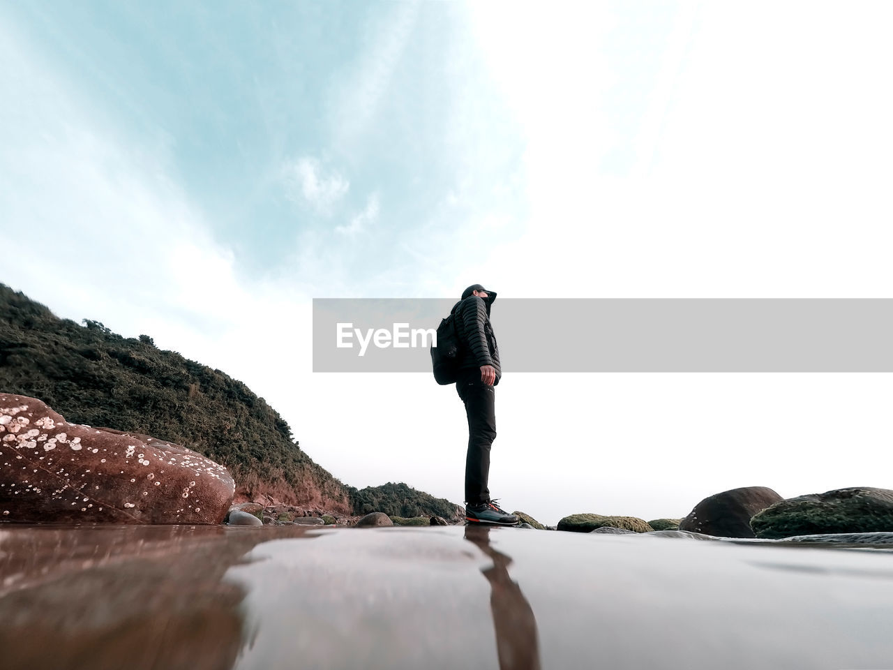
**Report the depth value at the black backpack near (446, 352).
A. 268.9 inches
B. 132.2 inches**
B.

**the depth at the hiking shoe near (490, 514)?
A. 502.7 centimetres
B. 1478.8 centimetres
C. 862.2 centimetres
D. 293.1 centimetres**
D.

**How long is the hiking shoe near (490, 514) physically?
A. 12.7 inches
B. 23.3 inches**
A.

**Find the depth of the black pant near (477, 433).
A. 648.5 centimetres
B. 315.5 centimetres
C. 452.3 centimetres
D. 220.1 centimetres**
B.

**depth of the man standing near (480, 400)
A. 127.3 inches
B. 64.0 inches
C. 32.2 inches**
A.

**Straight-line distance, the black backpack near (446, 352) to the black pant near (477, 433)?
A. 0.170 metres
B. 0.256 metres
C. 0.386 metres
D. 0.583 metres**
D.

